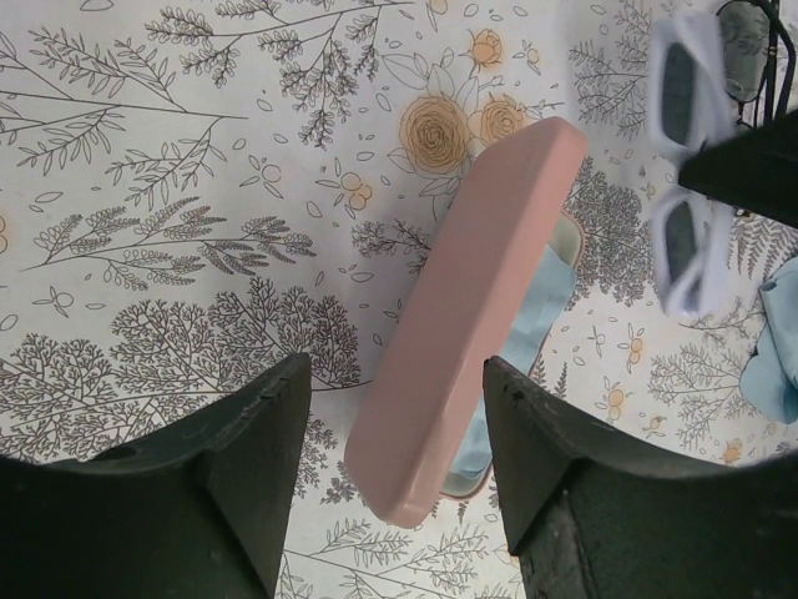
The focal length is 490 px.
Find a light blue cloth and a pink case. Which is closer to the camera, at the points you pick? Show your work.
Light blue cloth: at (768, 381), depth ~ 37.0 cm
Pink case: at (464, 305), depth ~ 17.8 cm
Compare the depths: 17.8 < 37.0
Answer: pink case
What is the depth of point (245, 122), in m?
0.210
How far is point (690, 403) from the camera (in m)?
0.337
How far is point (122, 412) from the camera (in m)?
0.200
